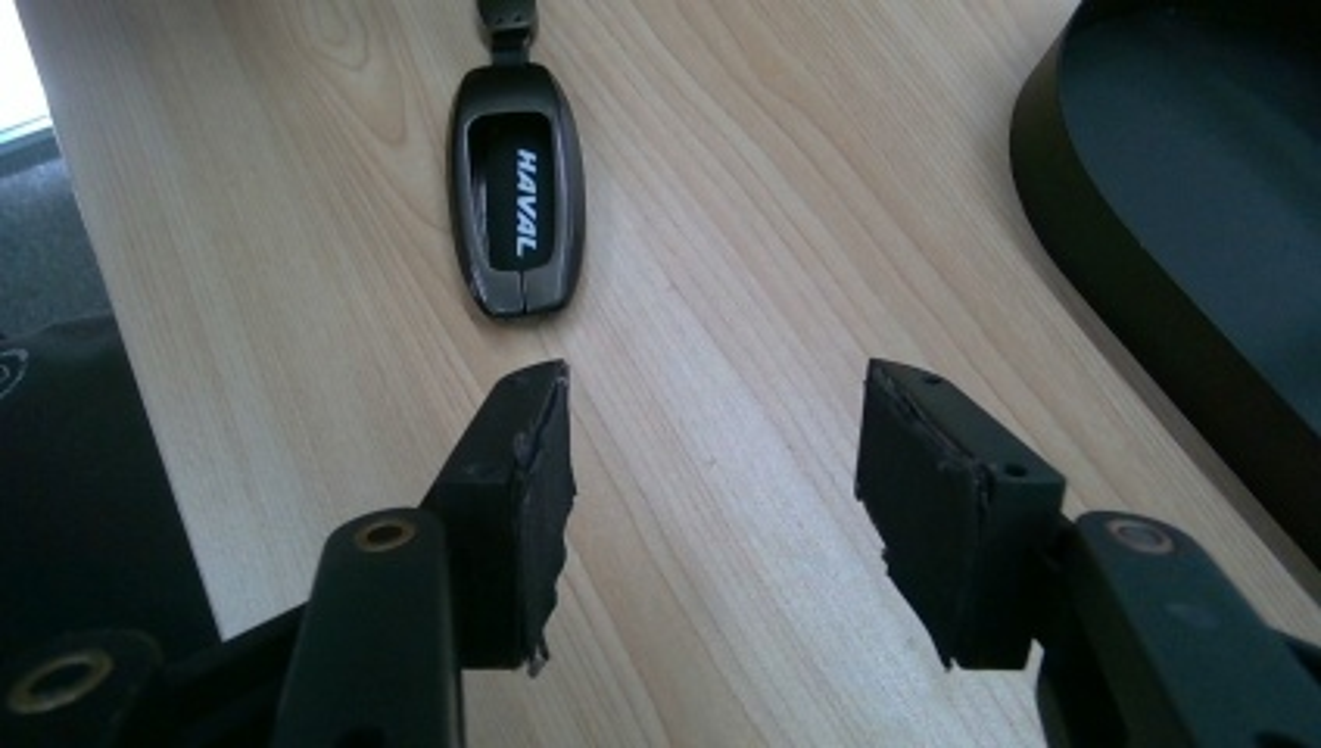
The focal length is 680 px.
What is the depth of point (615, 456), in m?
0.193
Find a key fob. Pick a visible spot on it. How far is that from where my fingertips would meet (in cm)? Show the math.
Where the fingertips would meet: at (713, 413), depth ≈ 11.2 cm
Key fob: at (515, 157), depth ≈ 21.3 cm
Ahead = object depth − fingertip depth = 21.3 − 11.2 = 10.1 cm
Right of the fingertips ≈ -5.4 cm
Down from the fingertips ≈ -7.5 cm
Distance = √(ahead² + right² + down²) = √(10.1² + (-5.4)² + (-7.5)²) = 13.7 cm
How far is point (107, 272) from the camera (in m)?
0.208
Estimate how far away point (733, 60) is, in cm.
24.4
